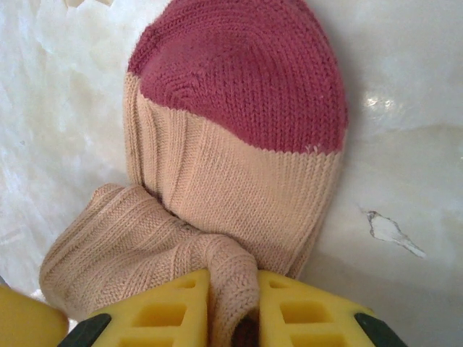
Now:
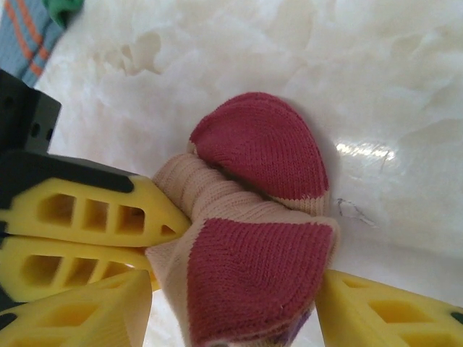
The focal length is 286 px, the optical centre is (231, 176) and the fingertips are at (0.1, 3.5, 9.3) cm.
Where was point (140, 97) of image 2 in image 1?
[88, 41]
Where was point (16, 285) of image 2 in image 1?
out of view
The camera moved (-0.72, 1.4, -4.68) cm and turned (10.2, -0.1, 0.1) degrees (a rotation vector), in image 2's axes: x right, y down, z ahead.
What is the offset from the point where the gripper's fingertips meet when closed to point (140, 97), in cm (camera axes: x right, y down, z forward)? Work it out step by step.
Same point in image 1: (88, 41)
Lens distortion: small
With the camera's turn undone = (88, 41) rotated by (-10.2, 0.1, -0.1) degrees = (97, 99)
Parallax in x = 97 - 140 = -43 px
Pixels from centre = 97 - 231 = -134 px
Depth = (focal length × move right - pixels from centre × move ahead) / parallax = (286 × (-0.72) - (-134) × (-4.68)) / (-43) = (-205.92 - 627.12) / (-43) = -833.04 / (-43) = 19.4 cm
Right of the camera = (x - centre x) × depth / focal length = (140 - 231) × 19.4 / 286 = -6.2 cm
Down from the camera = (y - centre y) × depth / focal length = (97 - 176) × 19.4 / 286 = -5.4 cm
Offset = (right, down, depth) - fingertips = (-6.2, -5.4, 19.4) - (0.1, 3.5, 9.3) = (-6.3, -8.9, 10.1) cm
Between the fingers? no
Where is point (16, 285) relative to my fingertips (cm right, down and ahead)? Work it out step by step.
Same point in image 1: out of view, so can't triangulate
Depth ≈ 9.0 cm
Right of the camera ≈ -6.9 cm
Down from the camera ≈ 3.5 cm
Offset = (right, down, depth) - fingertips = (-6.9, 3.5, 9.0) - (0.1, 3.5, 9.3) = (-7.0, 0.0, -0.3) cm
Between the fingers? no
